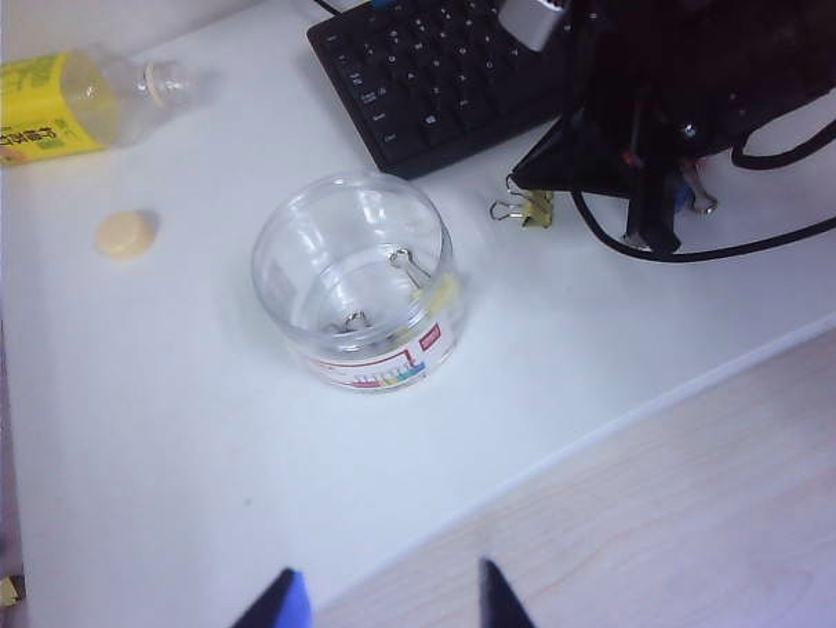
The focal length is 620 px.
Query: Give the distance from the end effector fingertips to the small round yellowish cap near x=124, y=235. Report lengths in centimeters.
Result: 39 cm, roughly.
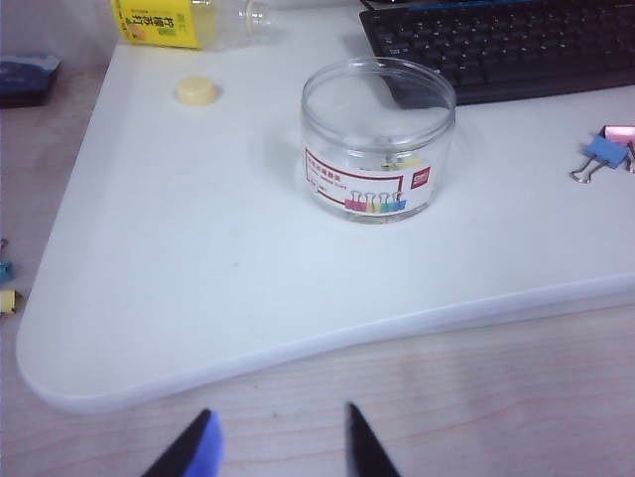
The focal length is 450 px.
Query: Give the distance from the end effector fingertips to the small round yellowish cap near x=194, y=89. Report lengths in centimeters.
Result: 37 cm, roughly.
